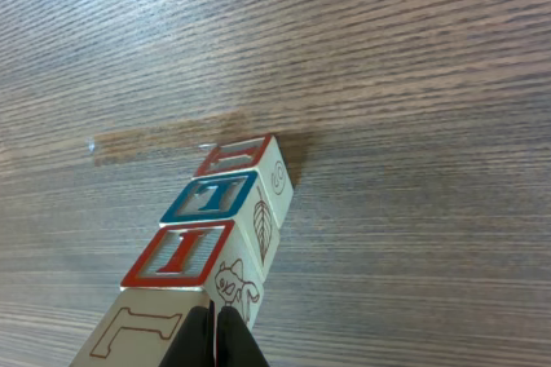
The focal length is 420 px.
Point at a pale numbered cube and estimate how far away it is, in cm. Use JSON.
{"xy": [197, 257], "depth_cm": 12.3}
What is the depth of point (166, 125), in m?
0.20
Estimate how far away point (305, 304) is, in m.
0.23
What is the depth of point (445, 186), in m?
0.17
